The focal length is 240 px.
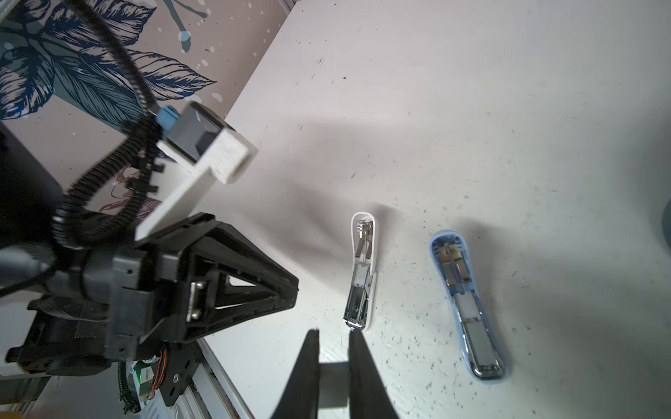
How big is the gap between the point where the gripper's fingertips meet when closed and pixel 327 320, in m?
0.177

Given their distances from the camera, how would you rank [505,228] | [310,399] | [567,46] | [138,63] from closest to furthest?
[310,399]
[505,228]
[567,46]
[138,63]

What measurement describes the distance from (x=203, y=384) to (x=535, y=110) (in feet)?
1.598

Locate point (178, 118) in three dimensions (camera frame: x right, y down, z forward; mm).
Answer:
(-99, -52, 149)

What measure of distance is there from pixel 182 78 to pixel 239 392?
0.622 metres

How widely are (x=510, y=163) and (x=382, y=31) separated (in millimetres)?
315

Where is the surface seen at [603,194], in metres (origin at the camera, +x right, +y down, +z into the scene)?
(0.213, -0.008, 0.186)

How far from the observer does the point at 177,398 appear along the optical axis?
0.310m

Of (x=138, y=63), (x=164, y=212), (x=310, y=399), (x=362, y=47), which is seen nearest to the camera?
(x=310, y=399)

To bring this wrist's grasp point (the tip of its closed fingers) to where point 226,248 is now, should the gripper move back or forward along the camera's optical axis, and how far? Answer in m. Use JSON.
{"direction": "forward", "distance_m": 0.076}

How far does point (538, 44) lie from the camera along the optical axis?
0.260 m

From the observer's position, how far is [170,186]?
0.165 m

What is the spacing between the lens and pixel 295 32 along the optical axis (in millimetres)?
574

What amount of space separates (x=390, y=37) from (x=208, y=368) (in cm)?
53.8

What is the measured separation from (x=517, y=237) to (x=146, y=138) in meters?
0.292

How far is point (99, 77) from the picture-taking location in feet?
1.518

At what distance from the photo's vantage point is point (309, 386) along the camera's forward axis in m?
0.066

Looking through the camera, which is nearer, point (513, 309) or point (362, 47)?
point (513, 309)

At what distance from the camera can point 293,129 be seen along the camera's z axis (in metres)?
0.425

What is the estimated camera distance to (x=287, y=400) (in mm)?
62

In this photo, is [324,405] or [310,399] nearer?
[310,399]

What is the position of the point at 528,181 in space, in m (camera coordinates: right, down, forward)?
(0.176, -0.021, 0.214)

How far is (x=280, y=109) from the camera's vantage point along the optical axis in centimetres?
47.1

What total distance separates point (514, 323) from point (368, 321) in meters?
0.121

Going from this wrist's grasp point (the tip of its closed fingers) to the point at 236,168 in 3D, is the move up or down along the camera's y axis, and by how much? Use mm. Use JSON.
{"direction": "up", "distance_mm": 74}

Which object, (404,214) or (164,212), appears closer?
(164,212)

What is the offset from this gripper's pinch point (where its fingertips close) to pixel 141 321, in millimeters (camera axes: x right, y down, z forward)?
(-108, 11, 38)
